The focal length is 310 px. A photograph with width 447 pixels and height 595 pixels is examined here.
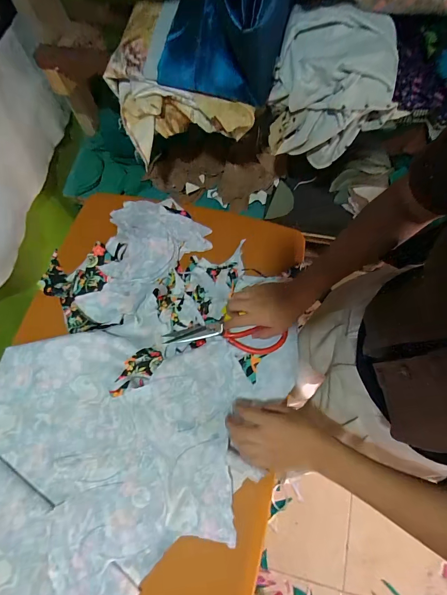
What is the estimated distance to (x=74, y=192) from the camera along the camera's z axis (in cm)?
77.2

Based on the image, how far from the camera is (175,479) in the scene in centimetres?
46.4

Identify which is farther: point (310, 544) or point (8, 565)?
point (310, 544)

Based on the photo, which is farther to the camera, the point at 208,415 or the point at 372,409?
the point at 208,415

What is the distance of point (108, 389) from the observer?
1.688ft

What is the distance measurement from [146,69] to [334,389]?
593 millimetres

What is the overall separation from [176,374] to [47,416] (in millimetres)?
223

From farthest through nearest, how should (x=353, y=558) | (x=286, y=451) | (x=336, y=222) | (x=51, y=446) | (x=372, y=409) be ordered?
(x=353, y=558)
(x=336, y=222)
(x=51, y=446)
(x=372, y=409)
(x=286, y=451)

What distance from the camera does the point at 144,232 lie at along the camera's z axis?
0.599 metres

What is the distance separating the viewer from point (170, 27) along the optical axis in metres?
0.480

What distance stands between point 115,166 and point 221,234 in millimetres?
387

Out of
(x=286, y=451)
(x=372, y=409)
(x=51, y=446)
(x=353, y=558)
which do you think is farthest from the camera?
(x=353, y=558)

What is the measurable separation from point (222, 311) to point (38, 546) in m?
0.433

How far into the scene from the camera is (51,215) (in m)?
0.893

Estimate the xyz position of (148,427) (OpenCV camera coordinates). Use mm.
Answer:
(-118, 205, 486)

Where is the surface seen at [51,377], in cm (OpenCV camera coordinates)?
(-28.9, 13.5, 51.7)

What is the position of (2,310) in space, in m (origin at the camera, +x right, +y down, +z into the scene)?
(-0.535, 0.031, 0.742)

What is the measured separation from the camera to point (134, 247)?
59.6cm

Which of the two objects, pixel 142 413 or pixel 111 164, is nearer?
pixel 142 413

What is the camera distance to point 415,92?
1.572 ft

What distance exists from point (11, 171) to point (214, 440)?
70.9 cm

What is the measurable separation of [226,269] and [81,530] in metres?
0.458

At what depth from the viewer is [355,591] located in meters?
0.965
